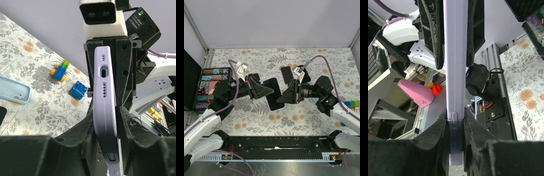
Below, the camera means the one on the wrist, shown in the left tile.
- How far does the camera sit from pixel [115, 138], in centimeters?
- 8.9 cm
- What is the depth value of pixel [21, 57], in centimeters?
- 65.2 cm
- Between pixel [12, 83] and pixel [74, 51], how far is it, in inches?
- 14.4 in
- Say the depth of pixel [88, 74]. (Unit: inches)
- 9.6 in
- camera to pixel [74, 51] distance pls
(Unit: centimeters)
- 81.7 cm
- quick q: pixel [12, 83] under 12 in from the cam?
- no
